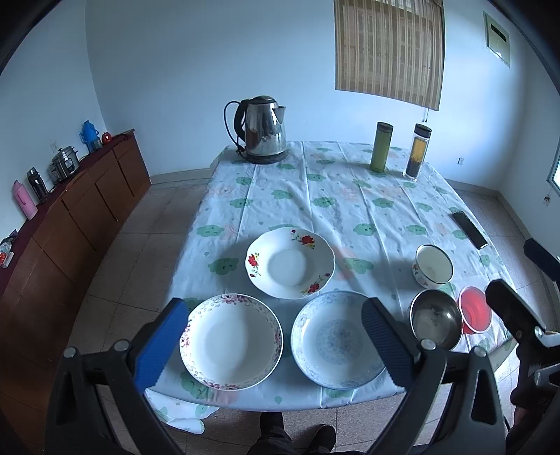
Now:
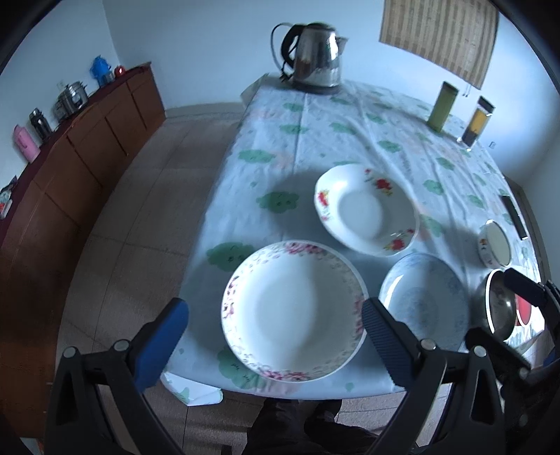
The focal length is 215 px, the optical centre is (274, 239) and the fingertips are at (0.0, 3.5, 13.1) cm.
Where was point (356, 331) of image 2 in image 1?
[275, 355]
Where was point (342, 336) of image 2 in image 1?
[265, 359]
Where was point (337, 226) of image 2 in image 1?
[264, 280]
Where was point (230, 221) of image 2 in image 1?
[189, 282]
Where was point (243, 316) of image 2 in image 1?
[195, 347]
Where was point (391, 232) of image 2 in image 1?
[313, 278]
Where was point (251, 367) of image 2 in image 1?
[199, 380]
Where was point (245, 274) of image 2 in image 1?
[196, 318]
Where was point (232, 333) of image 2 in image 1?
[187, 357]
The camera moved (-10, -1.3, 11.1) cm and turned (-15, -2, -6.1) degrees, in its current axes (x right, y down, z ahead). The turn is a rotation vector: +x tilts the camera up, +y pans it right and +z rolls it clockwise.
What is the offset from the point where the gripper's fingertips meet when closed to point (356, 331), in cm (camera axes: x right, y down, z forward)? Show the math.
Same point in image 1: (275, 355)
Lens distortion: too large to triangulate
Depth by eye ≈ 22.7 cm
Right of the camera ≈ 9.9 cm
Down from the camera ≈ 11.0 cm
From the fingertips = (right, down, depth) - fingertips = (9.9, 11.0, 22.7) - (0.0, 3.5, 13.1) = (9.9, 7.5, 9.6) cm
Would the fingertips close on that exact spot? no
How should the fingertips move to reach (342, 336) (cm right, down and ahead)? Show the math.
Same point in image 1: (265, 359)
Lens distortion: too large to triangulate
Depth by eye ≈ 23.3 cm
Right of the camera ≈ 8.3 cm
Down from the camera ≈ 11.8 cm
From the fingertips = (right, down, depth) - fingertips = (8.3, 11.8, 23.3) - (0.0, 3.5, 13.1) = (8.3, 8.3, 10.2) cm
Would the fingertips close on that exact spot? no
